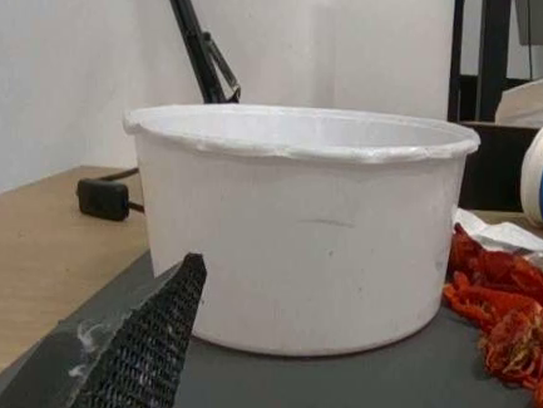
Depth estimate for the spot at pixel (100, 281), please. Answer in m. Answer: 0.463
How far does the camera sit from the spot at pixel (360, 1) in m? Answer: 0.762
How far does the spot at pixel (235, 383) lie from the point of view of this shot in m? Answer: 0.312
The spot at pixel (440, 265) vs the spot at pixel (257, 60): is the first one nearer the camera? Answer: Yes
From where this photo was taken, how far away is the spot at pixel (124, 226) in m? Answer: 0.591
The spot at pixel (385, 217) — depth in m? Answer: 0.311
